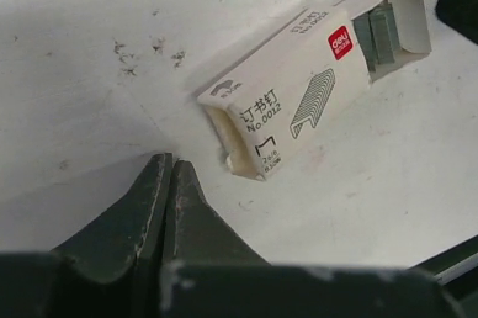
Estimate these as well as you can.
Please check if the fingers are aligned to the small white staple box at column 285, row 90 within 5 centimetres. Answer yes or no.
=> yes
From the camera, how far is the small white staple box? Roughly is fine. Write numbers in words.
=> fourteen centimetres
